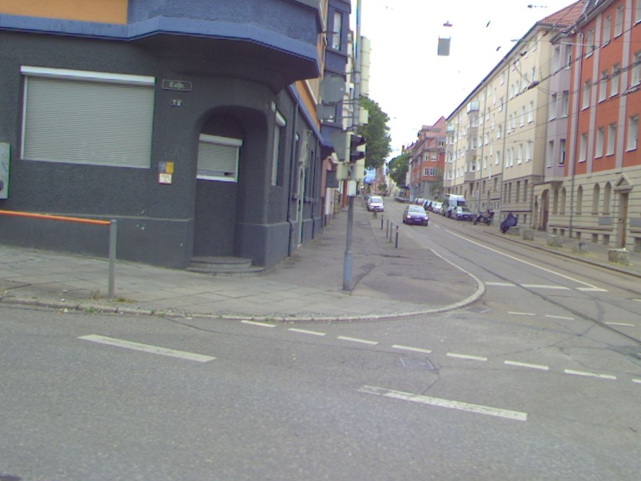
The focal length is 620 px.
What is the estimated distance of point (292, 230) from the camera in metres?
17.7

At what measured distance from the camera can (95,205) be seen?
12539 mm

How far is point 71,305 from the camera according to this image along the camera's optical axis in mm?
8229

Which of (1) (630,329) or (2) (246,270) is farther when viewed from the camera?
(2) (246,270)

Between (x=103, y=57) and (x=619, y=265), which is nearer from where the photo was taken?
(x=103, y=57)

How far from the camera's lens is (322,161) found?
99.5ft

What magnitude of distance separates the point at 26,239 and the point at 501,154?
5642 centimetres

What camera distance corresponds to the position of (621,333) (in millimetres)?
9638

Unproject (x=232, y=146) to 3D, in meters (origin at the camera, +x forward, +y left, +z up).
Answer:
(13.63, 1.83, 1.93)

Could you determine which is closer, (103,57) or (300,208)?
(103,57)

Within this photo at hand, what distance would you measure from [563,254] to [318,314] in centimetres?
2028

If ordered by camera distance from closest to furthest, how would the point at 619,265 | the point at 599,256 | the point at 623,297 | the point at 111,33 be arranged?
the point at 111,33
the point at 623,297
the point at 619,265
the point at 599,256

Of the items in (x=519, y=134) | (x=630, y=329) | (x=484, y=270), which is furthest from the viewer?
(x=519, y=134)

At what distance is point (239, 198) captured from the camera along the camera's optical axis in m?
13.8

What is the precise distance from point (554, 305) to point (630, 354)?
4202 mm

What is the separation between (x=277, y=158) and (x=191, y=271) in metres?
4.66

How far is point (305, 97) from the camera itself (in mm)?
20251

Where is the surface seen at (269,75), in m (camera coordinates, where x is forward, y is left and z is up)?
(12.46, 0.97, 3.15)

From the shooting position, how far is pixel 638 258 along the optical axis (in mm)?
26381

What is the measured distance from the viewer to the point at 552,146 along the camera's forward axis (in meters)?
44.0

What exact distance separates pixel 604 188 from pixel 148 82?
29.9m

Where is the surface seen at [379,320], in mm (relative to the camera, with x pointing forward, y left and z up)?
(9621, -931, -1194)

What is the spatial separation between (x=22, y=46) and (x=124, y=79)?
1.92 metres
